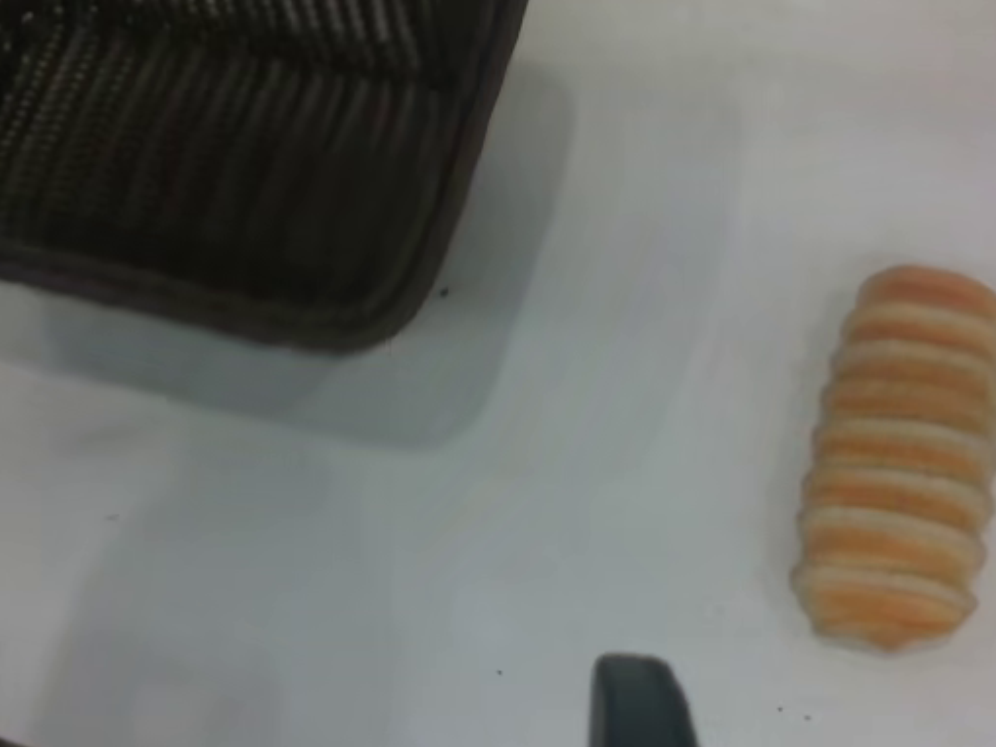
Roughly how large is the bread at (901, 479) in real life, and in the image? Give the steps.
Real span ≈ 14.3 cm
Edge pixels: (873, 644), (938, 272)
Apparent span = √((938 - 873)² + (644 - 272)²) = 378 px
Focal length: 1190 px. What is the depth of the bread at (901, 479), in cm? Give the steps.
Depth = focal length × real span / apparent span = 1190 × 14.3 / 378 = 45.0 cm
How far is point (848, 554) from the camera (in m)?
0.428
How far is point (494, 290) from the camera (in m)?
0.538
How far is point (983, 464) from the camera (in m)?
0.429
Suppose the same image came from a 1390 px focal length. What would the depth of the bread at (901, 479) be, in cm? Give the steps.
Depth = focal length × real span / apparent span = 1390 × 14.3 / 378 = 52.6 cm
